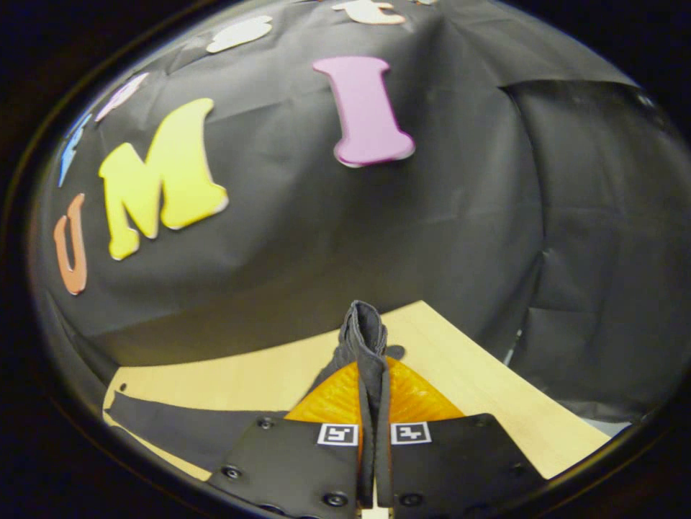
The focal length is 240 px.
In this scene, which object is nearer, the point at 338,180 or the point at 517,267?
the point at 338,180

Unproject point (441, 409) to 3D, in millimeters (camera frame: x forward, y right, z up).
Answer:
(70, 37, -70)

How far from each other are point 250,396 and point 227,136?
0.537 m

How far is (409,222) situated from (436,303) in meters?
0.250

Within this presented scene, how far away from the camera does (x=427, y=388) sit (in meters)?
0.090

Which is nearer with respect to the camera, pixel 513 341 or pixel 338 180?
pixel 338 180

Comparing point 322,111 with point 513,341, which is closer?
point 322,111

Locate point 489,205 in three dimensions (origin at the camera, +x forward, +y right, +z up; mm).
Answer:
(443, 326, 146)

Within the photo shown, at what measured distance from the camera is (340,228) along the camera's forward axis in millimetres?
421

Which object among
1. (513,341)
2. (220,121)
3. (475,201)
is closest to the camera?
(220,121)

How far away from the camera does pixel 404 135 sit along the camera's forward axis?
1.177 ft

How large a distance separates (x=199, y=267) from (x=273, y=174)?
0.810ft

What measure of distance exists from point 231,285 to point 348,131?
1.284ft

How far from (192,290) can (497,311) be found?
2.697 ft

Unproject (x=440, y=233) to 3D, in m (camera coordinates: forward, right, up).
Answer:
(0.452, 0.198, 0.064)

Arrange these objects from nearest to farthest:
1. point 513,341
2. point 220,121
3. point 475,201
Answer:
point 220,121 → point 475,201 → point 513,341

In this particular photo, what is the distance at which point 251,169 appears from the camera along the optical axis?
355mm

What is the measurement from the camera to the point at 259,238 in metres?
0.400

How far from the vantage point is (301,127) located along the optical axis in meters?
0.337

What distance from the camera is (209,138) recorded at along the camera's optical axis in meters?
0.316

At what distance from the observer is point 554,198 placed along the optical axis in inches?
16.35

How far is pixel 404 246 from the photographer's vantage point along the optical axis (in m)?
0.452

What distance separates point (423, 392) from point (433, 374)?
0.878 feet
